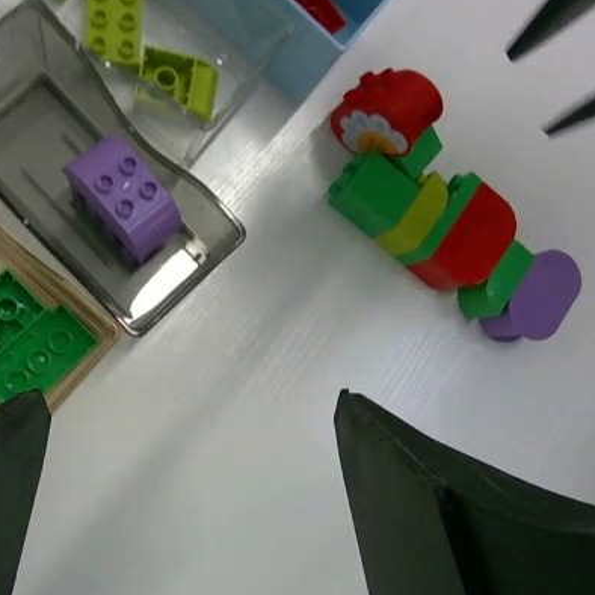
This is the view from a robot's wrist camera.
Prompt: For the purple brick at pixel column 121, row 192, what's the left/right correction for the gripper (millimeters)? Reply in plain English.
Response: The left/right gap between the gripper fingers and the purple brick at pixel column 121, row 192 measures 40 millimetres to the left.

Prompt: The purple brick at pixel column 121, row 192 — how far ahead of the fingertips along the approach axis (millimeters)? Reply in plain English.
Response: The purple brick at pixel column 121, row 192 lies ahead of the gripper tips, along the gripper axis, by 168 millimetres.

